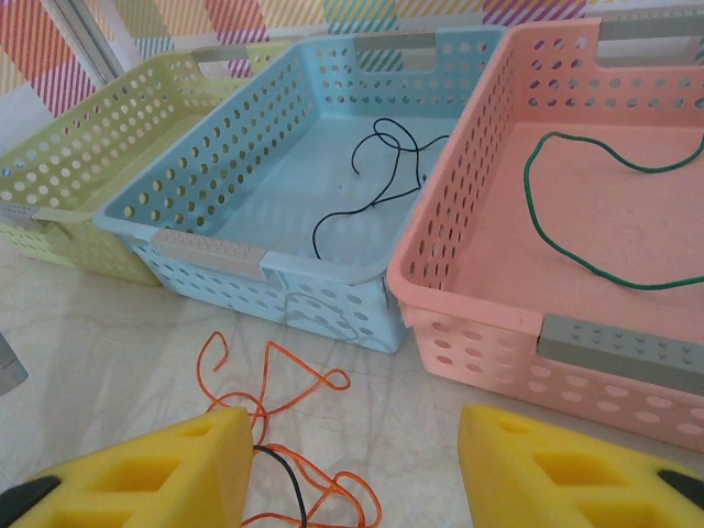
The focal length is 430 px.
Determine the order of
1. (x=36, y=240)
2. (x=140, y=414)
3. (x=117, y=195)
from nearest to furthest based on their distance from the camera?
(x=140, y=414) → (x=117, y=195) → (x=36, y=240)

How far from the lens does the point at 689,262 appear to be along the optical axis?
0.251m

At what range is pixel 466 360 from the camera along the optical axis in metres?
0.207

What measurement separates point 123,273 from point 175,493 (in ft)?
1.084

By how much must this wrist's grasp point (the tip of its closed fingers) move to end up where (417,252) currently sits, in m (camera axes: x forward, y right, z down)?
(0.113, 0.032, -0.041)

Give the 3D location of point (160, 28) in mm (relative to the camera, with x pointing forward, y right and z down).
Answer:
(606, -264, -336)

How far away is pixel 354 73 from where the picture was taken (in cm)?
43.2

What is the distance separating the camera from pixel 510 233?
0.297 metres

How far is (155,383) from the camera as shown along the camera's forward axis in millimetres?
281

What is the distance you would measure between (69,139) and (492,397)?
0.478 metres

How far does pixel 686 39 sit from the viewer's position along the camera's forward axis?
1.007ft

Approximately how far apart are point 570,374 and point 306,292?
0.128m

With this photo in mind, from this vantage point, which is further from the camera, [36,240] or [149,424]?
[36,240]

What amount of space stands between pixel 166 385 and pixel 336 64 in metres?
0.338

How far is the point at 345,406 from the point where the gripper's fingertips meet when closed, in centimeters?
15.4

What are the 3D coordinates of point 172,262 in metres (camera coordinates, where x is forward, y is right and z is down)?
(0.283, -0.115, -0.002)

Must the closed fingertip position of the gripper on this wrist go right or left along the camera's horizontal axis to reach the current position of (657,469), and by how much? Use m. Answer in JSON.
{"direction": "right", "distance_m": 0.045}

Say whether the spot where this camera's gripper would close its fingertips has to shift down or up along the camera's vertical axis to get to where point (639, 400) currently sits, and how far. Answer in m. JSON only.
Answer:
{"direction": "down", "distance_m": 0.019}

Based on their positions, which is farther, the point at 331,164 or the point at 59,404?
the point at 331,164

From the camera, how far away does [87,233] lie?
1.019ft

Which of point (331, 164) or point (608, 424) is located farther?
point (331, 164)

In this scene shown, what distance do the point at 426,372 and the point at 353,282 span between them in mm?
85

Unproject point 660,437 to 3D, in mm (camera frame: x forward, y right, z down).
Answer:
(188, 138, 75)

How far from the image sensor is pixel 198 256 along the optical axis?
0.765ft

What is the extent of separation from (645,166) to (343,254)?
23.0 cm

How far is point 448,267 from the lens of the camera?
0.261 metres

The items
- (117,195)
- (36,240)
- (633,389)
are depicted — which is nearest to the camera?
(633,389)
